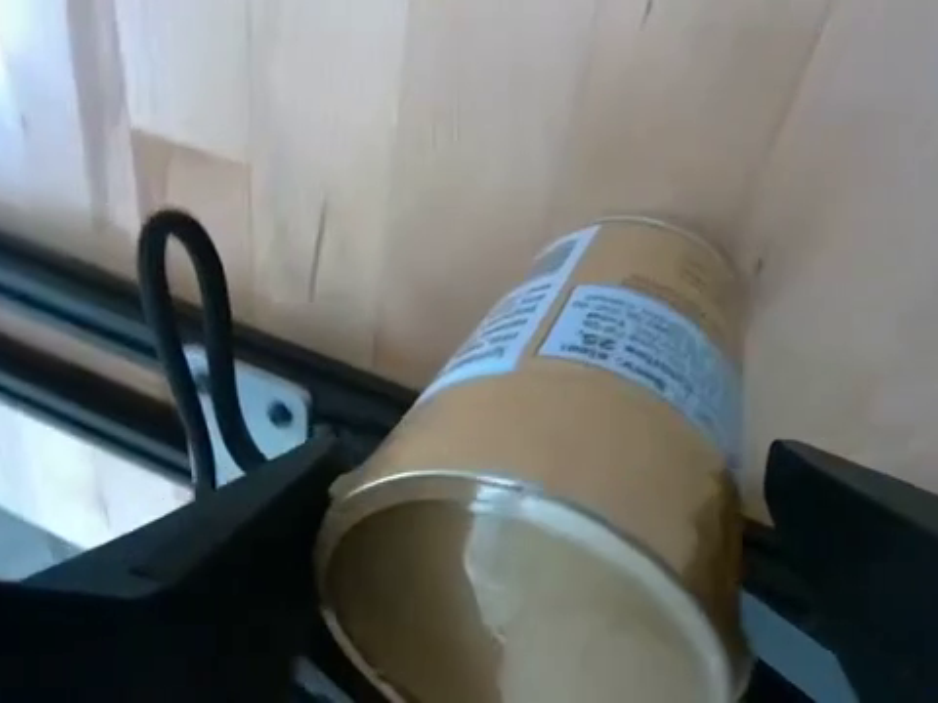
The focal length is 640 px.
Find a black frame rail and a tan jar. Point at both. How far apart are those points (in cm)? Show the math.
Black frame rail: pixel (49, 352), depth: about 27.2 cm
Tan jar: pixel (565, 459), depth: about 7.2 cm
Offset in the image plane: about 19.8 cm
Depth offset = 27.2 - 7.2 = 20.0 cm
Straight-line distance = sqrt(offset in the image plane^2 + depth offset^2) = sqrt(19.8^2 + 20.0^2) = 28.1 cm
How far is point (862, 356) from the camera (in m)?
0.161
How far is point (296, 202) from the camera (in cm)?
19.8
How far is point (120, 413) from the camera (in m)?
0.262
